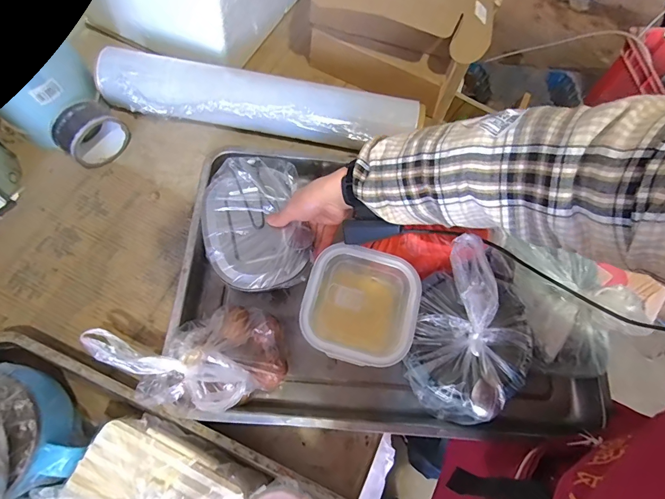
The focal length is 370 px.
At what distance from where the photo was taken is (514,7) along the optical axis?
6.342 ft

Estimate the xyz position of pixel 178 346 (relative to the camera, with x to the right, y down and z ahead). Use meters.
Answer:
(-0.174, 0.109, 0.420)

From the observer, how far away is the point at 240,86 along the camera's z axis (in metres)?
0.573

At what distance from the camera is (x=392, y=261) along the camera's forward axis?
0.464m

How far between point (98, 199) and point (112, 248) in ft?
0.291

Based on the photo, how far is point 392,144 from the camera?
1.243ft

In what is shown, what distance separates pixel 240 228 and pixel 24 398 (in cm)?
29.5

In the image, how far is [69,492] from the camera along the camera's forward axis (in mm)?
387

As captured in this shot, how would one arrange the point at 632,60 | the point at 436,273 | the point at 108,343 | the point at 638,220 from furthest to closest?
the point at 632,60 > the point at 436,273 > the point at 108,343 > the point at 638,220

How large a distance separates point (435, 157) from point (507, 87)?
153.0 cm

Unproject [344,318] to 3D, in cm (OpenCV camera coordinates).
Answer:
(1.5, 8.4, 45.6)

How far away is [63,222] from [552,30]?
2320 millimetres

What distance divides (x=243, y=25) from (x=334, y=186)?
16.07 inches

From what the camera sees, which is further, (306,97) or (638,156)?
(306,97)

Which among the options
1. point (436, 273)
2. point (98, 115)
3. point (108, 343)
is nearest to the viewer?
point (108, 343)

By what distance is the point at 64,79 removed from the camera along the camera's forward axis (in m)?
0.546

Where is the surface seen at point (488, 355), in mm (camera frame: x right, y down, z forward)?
(189, 129, 451)

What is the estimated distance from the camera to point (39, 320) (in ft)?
1.672

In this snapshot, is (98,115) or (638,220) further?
(98,115)

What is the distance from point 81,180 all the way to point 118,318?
0.777ft

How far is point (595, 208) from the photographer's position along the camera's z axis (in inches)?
10.09

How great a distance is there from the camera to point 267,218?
0.519m

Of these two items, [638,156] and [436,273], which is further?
[436,273]
